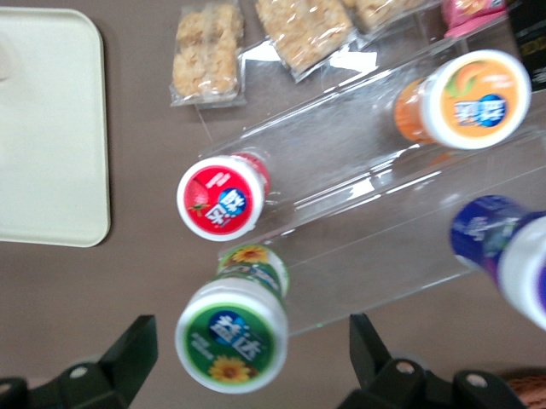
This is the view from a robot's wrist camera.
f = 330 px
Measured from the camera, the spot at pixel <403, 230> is fourteen inches away.
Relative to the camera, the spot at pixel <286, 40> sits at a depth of twelve inches.
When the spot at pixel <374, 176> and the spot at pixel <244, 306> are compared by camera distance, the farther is the spot at pixel <374, 176>.
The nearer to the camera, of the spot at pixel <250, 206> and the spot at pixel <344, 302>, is the spot at pixel <250, 206>.
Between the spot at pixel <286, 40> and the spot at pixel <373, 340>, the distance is eleven inches.
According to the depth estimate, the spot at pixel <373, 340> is four inches from the camera.
